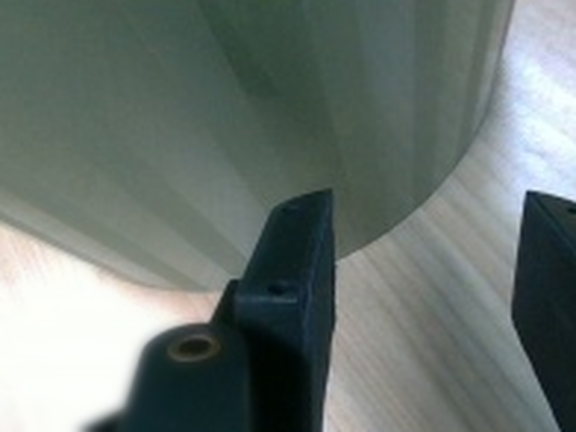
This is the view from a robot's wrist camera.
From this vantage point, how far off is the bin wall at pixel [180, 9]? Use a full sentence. The range from the camera to the bin wall at pixel [180, 9] is 83 mm.
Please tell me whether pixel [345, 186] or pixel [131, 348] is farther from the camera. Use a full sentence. Of pixel [345, 186] and pixel [131, 348], the one sitting further away is pixel [131, 348].
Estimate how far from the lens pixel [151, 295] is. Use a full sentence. The distance between the camera and pixel [151, 295] comes out to 179 mm.
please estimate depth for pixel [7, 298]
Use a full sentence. From the viewpoint of this photo, pixel [7, 298] is 190 mm away.
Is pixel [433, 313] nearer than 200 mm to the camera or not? Yes.
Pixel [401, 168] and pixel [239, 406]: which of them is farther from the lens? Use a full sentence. For pixel [401, 168] versus pixel [239, 406], the deeper object is pixel [401, 168].
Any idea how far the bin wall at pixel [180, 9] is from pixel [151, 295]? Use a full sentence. The segment joining the bin wall at pixel [180, 9] and pixel [151, 295] has a length of 110 mm.
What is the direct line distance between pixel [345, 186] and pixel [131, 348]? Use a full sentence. Measured in 3D, the distance from pixel [345, 186] to pixel [131, 348] is 76 mm.
